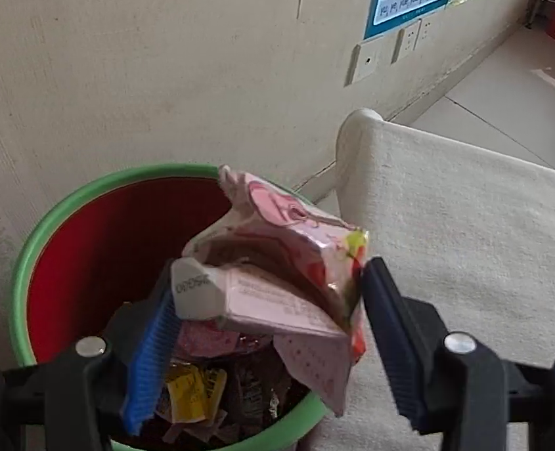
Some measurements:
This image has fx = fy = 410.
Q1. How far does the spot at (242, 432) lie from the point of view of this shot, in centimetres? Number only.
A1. 37.2

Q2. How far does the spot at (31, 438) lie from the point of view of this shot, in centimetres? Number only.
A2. 58.4

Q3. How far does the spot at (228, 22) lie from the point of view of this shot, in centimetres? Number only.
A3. 41.5

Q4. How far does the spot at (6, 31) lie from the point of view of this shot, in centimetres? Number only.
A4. 24.0

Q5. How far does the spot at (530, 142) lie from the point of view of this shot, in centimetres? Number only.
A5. 118.3

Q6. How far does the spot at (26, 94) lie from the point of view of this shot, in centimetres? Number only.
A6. 29.3

